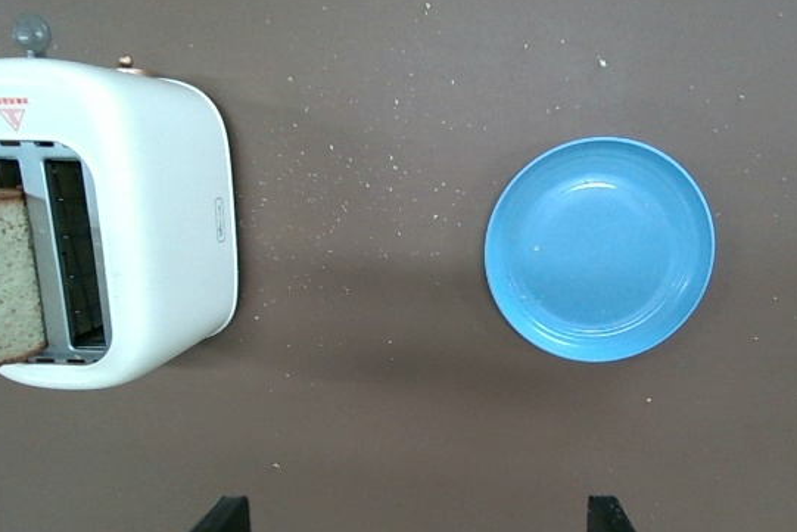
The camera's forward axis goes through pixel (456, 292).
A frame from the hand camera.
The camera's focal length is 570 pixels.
Q1. Tell me the x, y, z offset in cm from the gripper's fingertips to the white toaster, along camera axes x right, y down, z forward.
A1. (-19.7, -11.7, 22.0)

